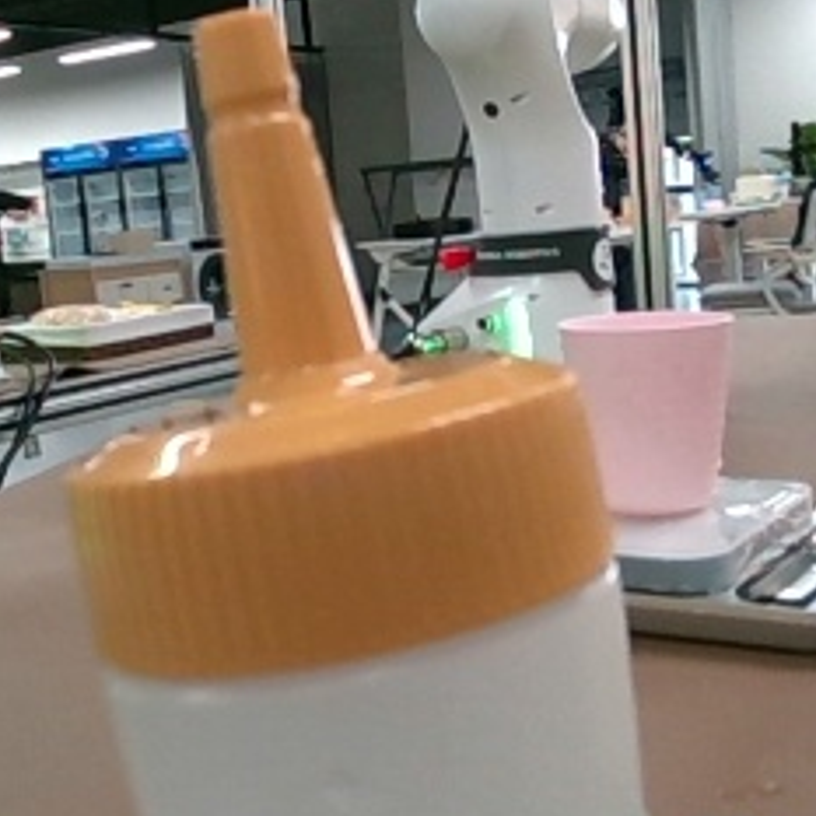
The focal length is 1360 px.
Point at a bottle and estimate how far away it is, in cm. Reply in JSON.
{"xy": [351, 586], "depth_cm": 12.2}
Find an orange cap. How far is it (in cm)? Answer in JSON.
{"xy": [365, 509], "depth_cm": 12.2}
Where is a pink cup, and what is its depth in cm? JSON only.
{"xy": [656, 365], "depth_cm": 56.6}
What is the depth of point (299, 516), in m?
0.122
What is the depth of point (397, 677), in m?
0.122
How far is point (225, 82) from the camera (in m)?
0.147
